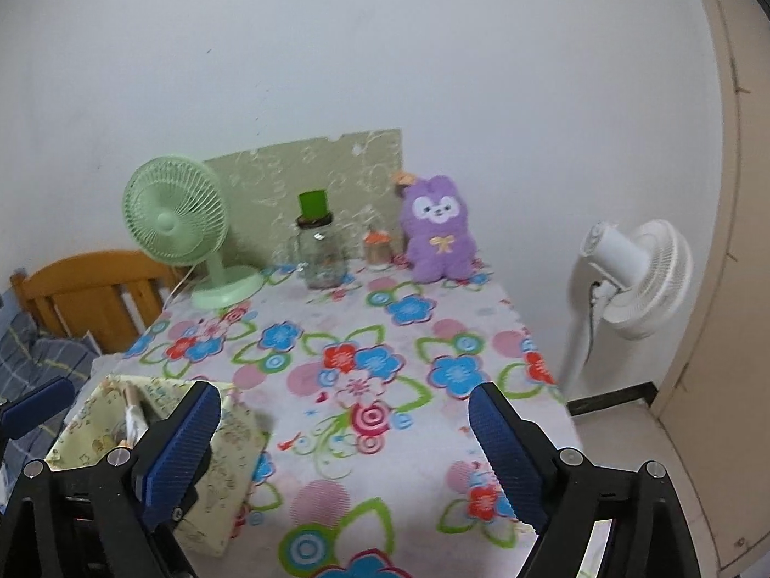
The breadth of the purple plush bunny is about 0.127 m.
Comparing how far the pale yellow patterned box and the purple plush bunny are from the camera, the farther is the purple plush bunny.
